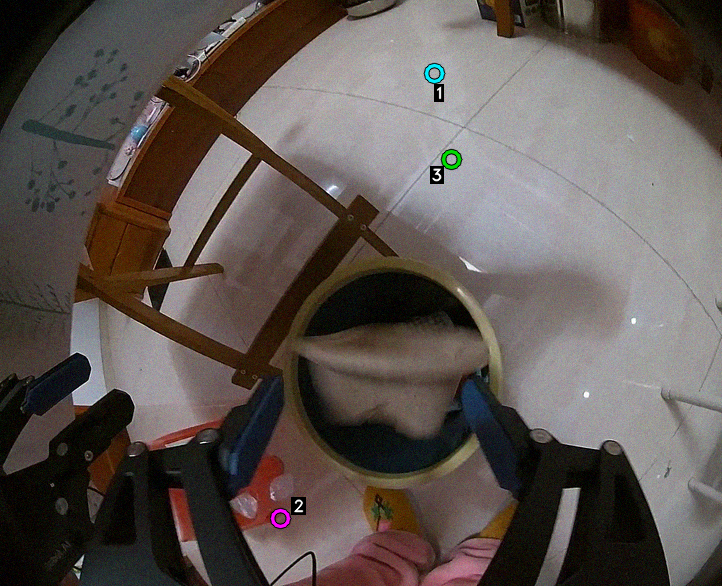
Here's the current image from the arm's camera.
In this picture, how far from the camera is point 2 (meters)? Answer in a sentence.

In this image, the depth of point 2 is roughly 0.492 meters.

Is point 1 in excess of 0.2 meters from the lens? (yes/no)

yes

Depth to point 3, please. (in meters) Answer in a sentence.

Seen from the camera, point 3 lies at a depth of 0.466 meters.

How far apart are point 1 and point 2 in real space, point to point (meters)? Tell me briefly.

Straight-line distance, point 1 to point 2: 1.205 meters.

